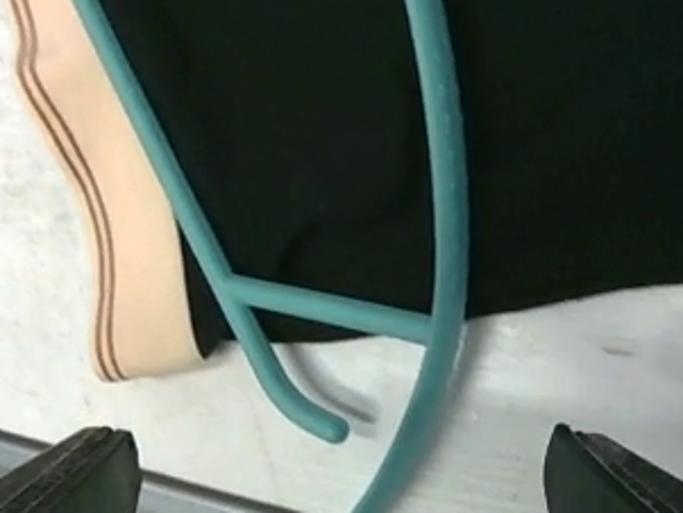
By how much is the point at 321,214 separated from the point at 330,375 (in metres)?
0.041

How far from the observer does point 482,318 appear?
191 mm

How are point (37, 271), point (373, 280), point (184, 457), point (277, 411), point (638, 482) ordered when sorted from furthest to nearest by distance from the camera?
point (37, 271)
point (184, 457)
point (277, 411)
point (373, 280)
point (638, 482)

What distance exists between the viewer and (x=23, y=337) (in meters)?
0.284

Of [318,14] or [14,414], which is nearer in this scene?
[318,14]

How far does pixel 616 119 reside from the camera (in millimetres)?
162

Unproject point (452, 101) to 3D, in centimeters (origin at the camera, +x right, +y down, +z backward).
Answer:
(2.2, -3.0, -17.7)

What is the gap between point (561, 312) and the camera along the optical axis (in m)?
0.180

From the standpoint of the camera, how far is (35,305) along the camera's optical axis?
27.7 centimetres

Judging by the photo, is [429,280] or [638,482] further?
[429,280]

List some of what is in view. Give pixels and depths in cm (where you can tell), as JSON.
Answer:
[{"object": "teal hanger", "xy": [448, 125]}, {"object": "tan waistband", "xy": [53, 80], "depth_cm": 24.9}]

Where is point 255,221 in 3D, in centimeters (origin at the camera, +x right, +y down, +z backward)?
(-2.1, -0.8, -21.5)

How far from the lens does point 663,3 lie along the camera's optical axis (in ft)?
0.506

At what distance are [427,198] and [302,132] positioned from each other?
0.034 meters

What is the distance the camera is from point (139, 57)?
22.7 cm

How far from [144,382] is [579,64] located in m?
0.153

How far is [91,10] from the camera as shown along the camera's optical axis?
0.738 ft

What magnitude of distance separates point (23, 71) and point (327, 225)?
108 millimetres
